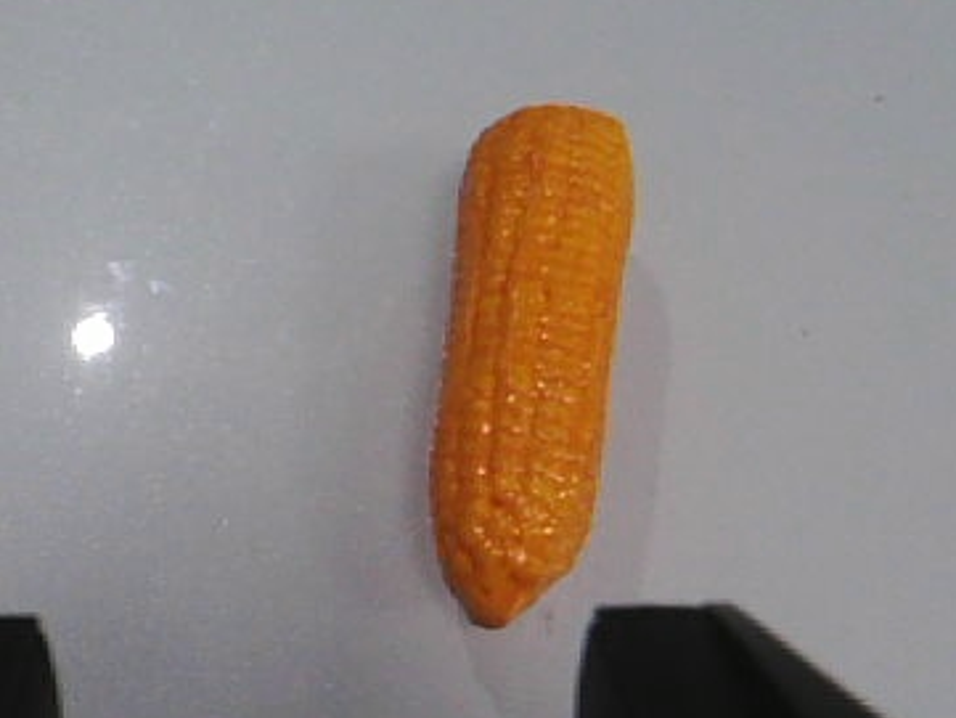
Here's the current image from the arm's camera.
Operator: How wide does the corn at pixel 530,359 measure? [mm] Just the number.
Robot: 39
